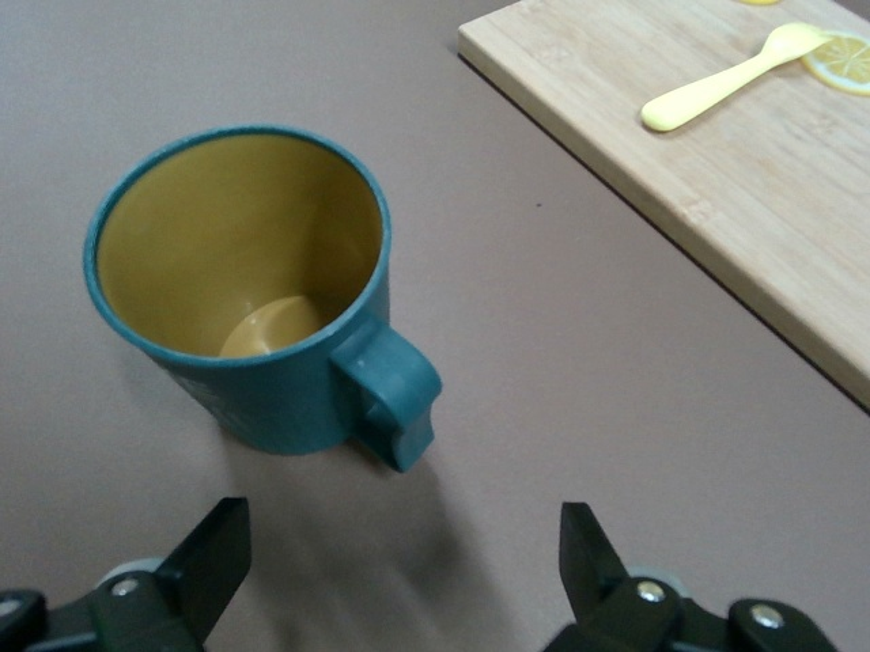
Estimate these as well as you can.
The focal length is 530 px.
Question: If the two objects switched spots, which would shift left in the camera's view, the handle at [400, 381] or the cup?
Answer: The handle

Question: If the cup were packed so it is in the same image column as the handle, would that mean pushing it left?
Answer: No

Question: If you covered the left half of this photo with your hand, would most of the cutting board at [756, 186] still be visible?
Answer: Yes

